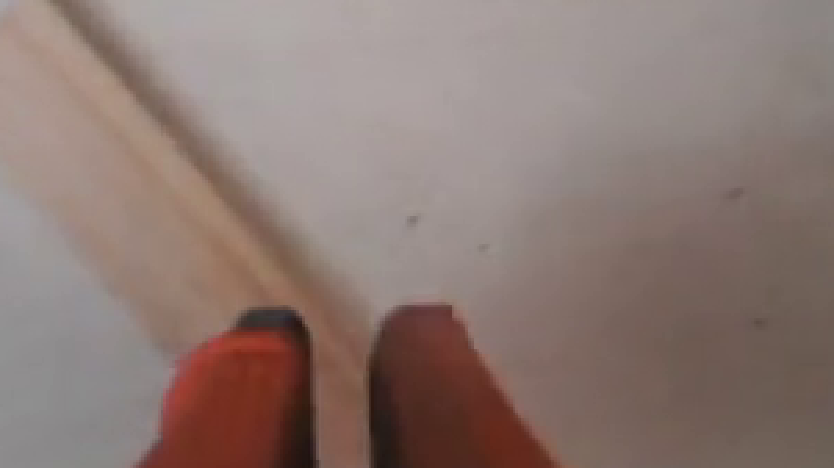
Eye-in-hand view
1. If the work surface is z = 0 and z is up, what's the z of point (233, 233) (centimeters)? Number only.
0.0
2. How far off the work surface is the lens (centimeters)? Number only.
17.4
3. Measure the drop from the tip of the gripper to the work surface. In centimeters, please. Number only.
5.9
